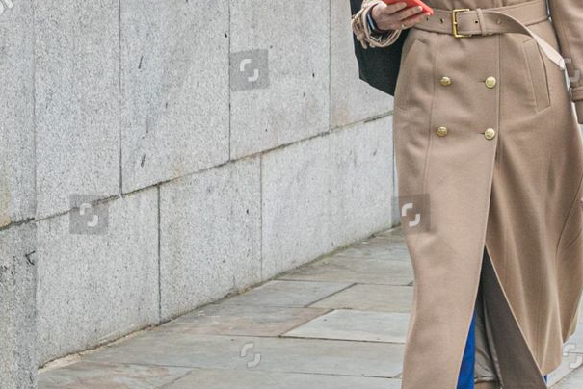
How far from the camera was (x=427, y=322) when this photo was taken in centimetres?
545

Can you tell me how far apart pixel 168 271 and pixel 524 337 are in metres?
2.35

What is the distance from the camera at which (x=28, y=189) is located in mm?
6427

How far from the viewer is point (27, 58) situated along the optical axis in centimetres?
638

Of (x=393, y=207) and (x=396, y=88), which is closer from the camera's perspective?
(x=396, y=88)

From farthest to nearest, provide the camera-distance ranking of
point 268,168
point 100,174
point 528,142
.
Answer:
point 268,168
point 100,174
point 528,142

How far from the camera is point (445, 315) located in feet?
17.8

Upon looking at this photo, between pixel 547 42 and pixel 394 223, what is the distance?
4.36 metres

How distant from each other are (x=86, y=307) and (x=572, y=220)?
208 centimetres

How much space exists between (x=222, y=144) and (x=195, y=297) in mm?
584

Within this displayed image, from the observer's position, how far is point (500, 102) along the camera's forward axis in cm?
552

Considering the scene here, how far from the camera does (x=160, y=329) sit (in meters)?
7.66

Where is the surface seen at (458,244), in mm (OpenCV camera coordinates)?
(423, 126, 5459)

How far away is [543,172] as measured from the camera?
18.4ft

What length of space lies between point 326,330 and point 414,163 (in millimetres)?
2166

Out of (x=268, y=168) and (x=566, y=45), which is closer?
(x=566, y=45)

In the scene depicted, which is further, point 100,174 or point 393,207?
point 393,207

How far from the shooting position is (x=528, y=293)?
5658mm

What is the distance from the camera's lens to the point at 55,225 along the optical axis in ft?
22.8

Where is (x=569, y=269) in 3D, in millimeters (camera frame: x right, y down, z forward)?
(748, 200, 5782)

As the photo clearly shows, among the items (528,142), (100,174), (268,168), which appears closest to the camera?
(528,142)

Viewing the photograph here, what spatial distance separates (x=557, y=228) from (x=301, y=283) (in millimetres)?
2925

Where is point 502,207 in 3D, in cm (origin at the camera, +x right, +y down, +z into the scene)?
(54, 3, 554)
